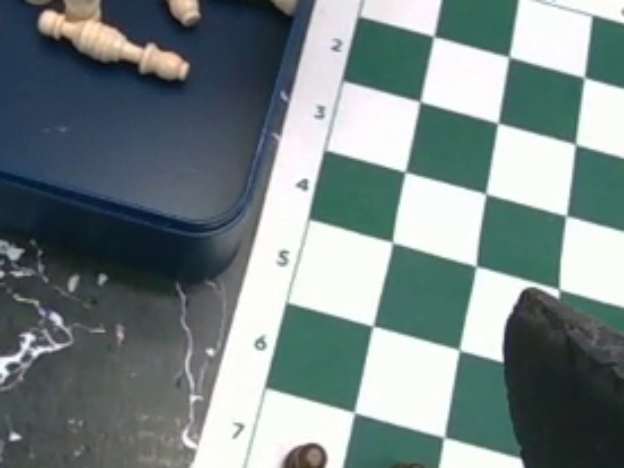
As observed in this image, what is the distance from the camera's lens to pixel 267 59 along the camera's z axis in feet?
1.452

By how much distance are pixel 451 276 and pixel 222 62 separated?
139mm

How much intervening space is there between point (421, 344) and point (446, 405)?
2.6cm

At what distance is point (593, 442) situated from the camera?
0.380ft

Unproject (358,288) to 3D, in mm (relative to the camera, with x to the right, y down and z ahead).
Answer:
(19, 22, 413)

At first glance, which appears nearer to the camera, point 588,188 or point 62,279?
point 62,279

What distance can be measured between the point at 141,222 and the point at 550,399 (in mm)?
244

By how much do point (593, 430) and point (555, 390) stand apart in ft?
0.043

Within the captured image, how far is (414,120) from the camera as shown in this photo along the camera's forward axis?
1.465ft

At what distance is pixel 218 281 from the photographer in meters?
0.406

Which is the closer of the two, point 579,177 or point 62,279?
point 62,279

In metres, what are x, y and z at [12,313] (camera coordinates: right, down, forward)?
(-0.120, 0.032, 0.385)

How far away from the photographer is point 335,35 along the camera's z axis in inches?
17.96

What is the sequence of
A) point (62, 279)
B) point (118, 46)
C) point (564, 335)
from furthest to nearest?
point (118, 46), point (62, 279), point (564, 335)

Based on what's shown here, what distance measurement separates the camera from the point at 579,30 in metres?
0.480

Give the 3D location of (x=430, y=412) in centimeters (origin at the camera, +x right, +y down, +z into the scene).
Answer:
(4.7, 7.1, 39.9)

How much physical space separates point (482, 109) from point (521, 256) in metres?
0.072

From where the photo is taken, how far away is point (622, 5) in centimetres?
49.0

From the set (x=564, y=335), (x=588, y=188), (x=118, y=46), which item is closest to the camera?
(x=564, y=335)

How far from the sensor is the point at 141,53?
422 mm

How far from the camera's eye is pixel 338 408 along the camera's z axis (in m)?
0.393

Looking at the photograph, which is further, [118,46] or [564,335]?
[118,46]
